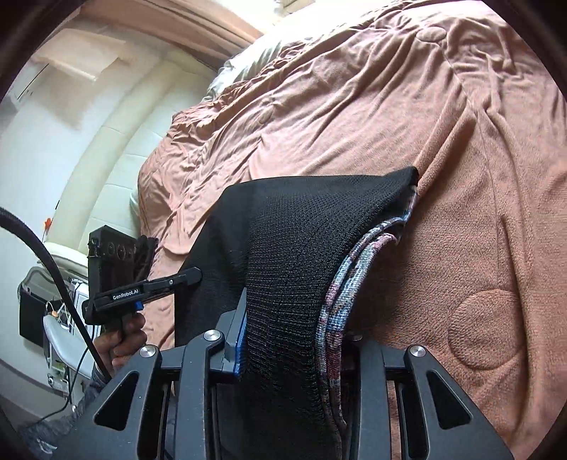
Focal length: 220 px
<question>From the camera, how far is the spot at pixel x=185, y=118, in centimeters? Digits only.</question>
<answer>98.4</answer>
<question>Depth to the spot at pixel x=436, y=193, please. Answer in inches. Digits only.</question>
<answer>5.5</answer>
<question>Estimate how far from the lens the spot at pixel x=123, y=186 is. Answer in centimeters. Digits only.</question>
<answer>105.8</answer>
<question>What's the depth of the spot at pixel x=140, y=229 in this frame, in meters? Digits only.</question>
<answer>1.083</answer>
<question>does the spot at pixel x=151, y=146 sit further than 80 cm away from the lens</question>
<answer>yep</answer>
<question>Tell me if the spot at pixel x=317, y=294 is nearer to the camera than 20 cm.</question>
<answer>yep</answer>
